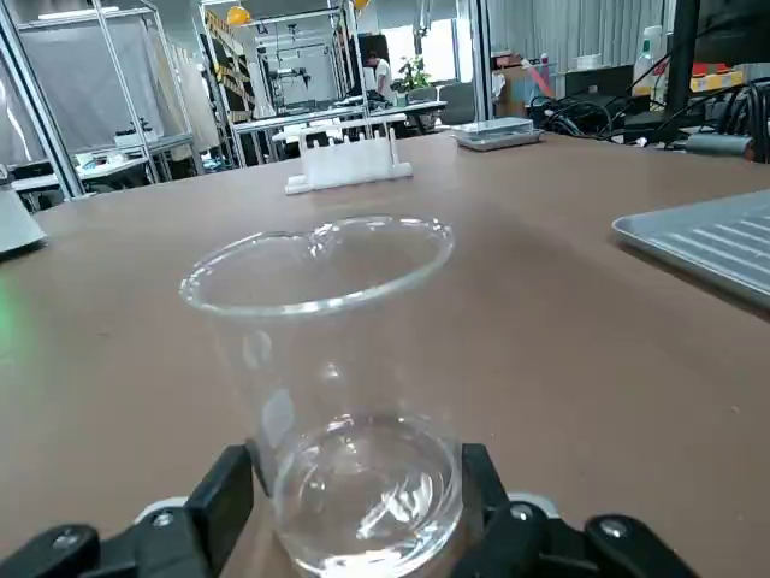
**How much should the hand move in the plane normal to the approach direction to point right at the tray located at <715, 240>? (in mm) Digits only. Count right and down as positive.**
249, -70

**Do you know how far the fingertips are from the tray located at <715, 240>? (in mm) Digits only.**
324

